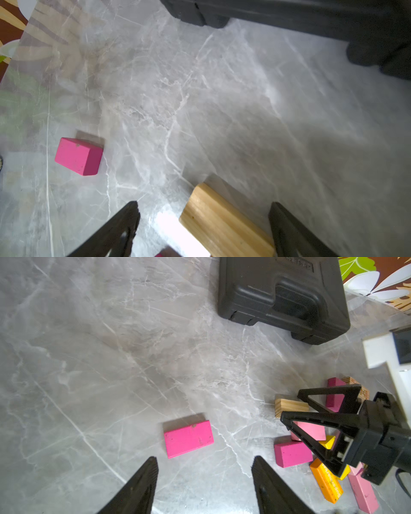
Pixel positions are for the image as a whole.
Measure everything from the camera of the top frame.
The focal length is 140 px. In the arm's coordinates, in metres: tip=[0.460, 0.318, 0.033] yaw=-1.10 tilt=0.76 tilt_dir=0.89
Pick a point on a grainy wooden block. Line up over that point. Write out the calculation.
Grainy wooden block: at (222, 227)
Where the gripper would land: (207, 208)
Offset right in the picture ≈ 0.011 m
Offset up in the picture ≈ -0.010 m
Picture right, in the arm's axes = (cos(yaw), sin(yaw)) = (cos(-1.10), sin(-1.10)) = (0.454, -0.891)
Picture up, in the arm's axes = (-sin(yaw), cos(yaw)) = (0.891, 0.454)
Move = offset right * picture right + offset up * picture up = 0.011 * (0.454, -0.891) + (-0.010) * (0.891, 0.454) = (-0.004, -0.014) m
New position = tip + move = (0.460, 0.318) + (-0.004, -0.014) = (0.456, 0.304) m
Distance to move = sqrt((-0.004)^2 + (-0.014)^2) = 0.015 m
Already lined up (within 0.02 m)? 0.015 < 0.02, so yes
